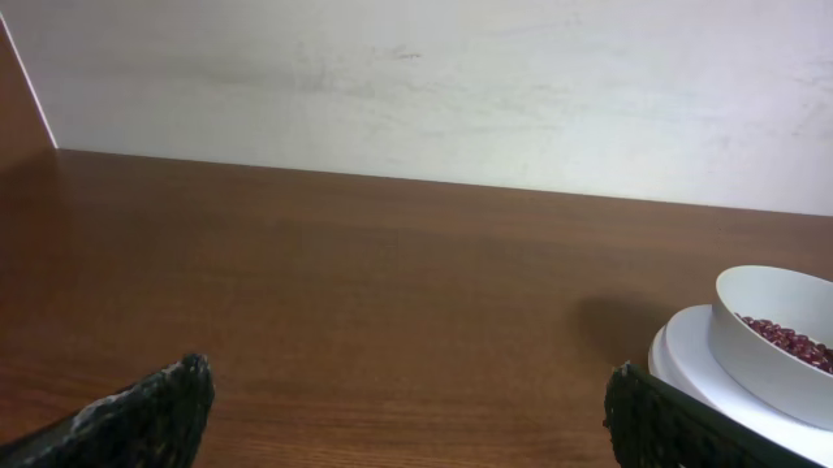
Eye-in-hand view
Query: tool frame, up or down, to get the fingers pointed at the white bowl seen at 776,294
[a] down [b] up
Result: [a]
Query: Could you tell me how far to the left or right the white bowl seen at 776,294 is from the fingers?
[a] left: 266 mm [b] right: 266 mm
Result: [b]
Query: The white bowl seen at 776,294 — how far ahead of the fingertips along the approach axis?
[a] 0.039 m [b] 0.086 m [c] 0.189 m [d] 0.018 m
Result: [c]
